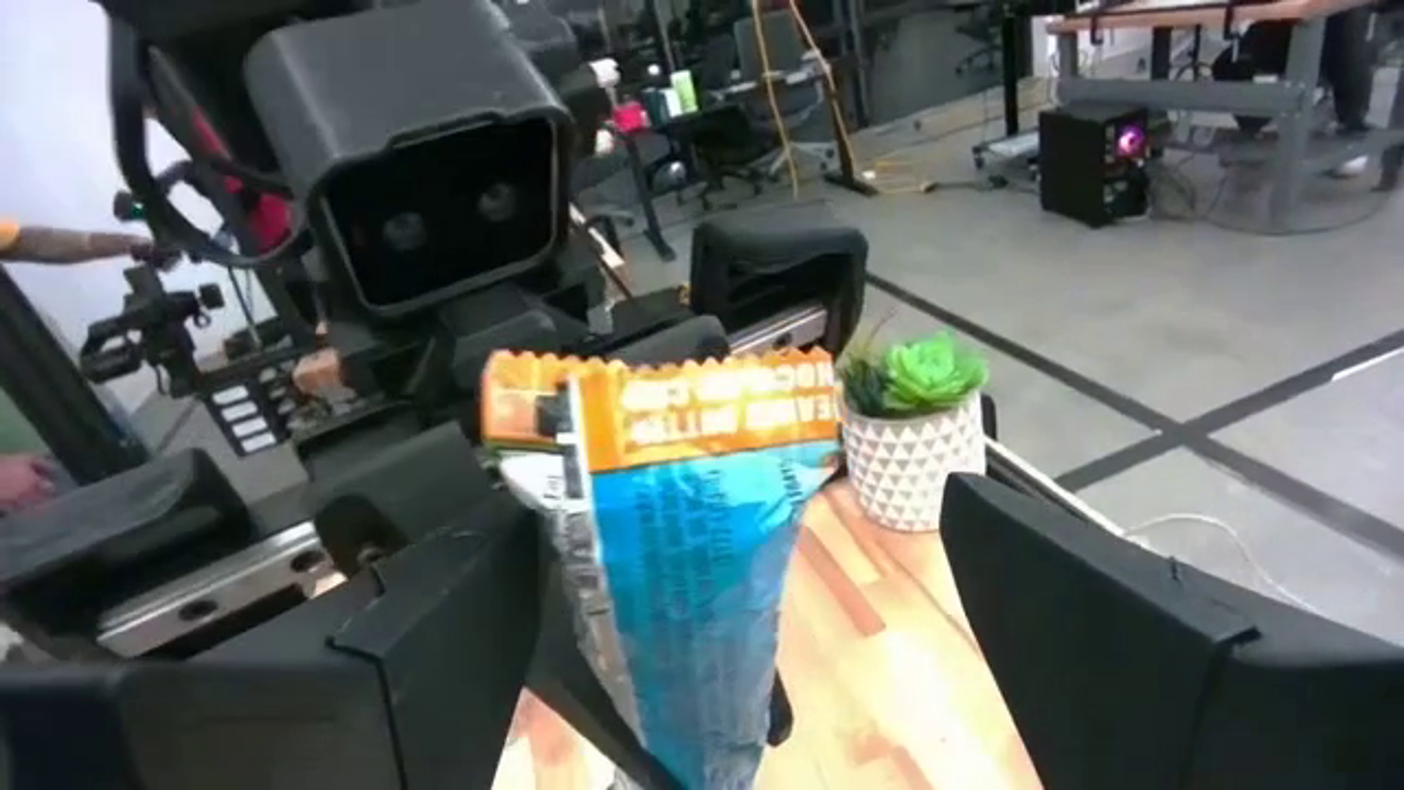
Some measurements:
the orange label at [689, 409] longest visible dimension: 1 inch
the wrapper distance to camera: 3 inches
